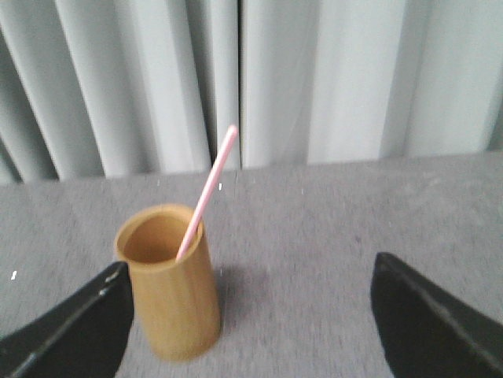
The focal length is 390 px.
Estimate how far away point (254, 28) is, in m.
0.548
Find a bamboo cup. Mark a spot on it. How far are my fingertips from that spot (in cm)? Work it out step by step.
Where the fingertips would meet: pixel (259, 286), depth: about 11.7 cm
Bamboo cup: pixel (167, 284), depth: about 31.5 cm
Forward = object depth - fingertip depth = 31.5 - 11.7 = 19.8 cm
Right of the fingertips: about -7.0 cm
Down from the fingertips: about 5.3 cm
Straight-line distance = sqrt(forward^2 + right^2 + down^2) = sqrt(19.8^2 + (-7.0)^2 + 5.3^2) = 21.7 cm
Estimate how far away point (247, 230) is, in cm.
52.9
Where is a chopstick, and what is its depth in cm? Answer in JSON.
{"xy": [206, 194], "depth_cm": 34.0}
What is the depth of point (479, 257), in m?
0.460
